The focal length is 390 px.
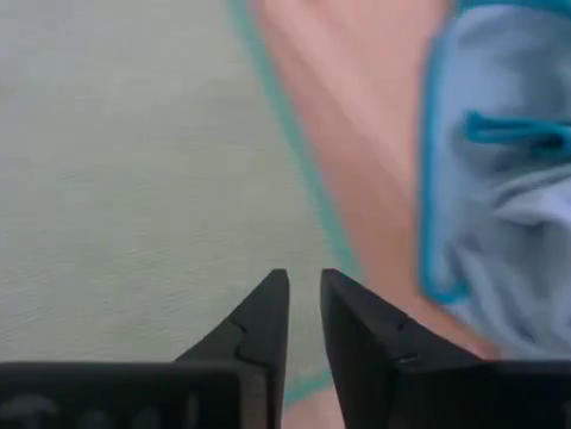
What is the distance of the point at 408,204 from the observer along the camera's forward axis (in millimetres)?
167

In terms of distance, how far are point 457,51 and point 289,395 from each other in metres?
0.17

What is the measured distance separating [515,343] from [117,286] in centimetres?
15.9

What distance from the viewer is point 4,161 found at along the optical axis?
14.2 centimetres

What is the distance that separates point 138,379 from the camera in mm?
34

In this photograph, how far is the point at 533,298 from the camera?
152 millimetres

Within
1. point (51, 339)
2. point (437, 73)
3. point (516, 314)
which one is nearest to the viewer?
point (51, 339)

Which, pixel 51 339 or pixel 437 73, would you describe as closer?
pixel 51 339

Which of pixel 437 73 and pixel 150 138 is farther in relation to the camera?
pixel 437 73

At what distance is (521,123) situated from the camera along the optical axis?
16.0 centimetres

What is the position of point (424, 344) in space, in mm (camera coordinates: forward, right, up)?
(65, 23, -22)

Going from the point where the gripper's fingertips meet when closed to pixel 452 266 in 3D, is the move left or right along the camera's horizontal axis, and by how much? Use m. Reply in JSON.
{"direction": "right", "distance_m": 0.065}

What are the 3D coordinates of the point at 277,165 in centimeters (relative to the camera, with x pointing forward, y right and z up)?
(16.1, -0.3, 2.0)

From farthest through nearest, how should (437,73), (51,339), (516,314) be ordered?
1. (437,73)
2. (516,314)
3. (51,339)

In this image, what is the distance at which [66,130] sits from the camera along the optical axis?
148 millimetres

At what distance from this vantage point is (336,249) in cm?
15.9

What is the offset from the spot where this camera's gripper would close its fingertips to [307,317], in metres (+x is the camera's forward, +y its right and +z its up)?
(0.043, 0.003, -0.021)

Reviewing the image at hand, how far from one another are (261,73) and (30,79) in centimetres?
9.4

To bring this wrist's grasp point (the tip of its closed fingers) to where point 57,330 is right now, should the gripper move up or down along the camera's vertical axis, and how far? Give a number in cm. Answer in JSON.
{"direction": "down", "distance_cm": 2.3}

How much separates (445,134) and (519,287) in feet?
0.23

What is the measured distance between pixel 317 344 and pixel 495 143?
0.12 meters

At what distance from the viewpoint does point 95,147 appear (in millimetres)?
149

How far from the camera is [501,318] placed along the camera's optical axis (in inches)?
6.26

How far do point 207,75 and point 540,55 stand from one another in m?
0.15

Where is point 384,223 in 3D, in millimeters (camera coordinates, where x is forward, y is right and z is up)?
(164, 42, -4)

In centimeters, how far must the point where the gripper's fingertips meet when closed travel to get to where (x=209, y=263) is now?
5.3

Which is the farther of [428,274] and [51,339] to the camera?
[428,274]
